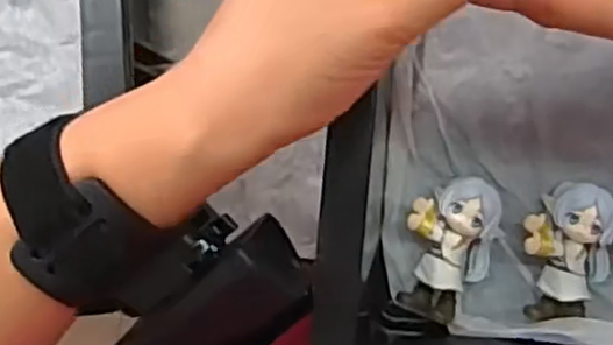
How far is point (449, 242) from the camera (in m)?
0.334
